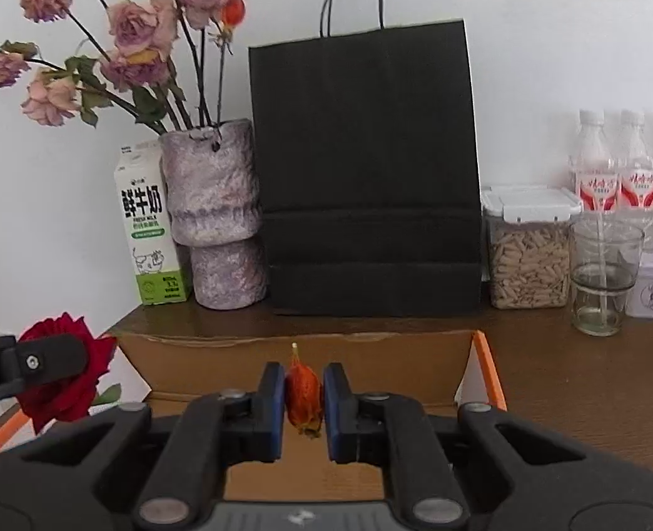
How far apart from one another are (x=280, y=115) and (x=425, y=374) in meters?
0.326

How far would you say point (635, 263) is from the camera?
1.346 feet

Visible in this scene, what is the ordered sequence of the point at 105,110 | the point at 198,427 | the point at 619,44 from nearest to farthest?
the point at 198,427, the point at 619,44, the point at 105,110

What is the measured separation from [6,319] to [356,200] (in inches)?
37.02

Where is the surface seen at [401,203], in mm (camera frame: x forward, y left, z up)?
(503, -83, 67)

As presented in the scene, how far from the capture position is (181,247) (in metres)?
0.643

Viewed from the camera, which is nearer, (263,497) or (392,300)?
(263,497)

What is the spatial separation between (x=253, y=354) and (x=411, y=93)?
1.006 feet

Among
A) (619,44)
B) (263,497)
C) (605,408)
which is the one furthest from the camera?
(619,44)

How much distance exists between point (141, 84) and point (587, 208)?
53.4cm

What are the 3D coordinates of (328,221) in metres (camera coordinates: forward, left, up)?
(0.533, -0.003, 0.050)

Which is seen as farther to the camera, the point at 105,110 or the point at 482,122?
the point at 105,110

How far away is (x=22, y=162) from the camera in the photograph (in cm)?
76.2

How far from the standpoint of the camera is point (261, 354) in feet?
1.252

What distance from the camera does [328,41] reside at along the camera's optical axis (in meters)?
0.477

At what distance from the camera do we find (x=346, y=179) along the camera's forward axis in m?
0.514

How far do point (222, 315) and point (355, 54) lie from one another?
0.365 meters

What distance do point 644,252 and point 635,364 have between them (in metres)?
0.167

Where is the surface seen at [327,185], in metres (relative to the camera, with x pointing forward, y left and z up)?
(0.521, -0.001, 0.091)

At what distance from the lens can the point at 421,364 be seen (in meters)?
0.361

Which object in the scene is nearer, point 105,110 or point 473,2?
point 473,2

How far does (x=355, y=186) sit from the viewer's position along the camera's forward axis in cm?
51.4

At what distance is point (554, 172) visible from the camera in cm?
54.7
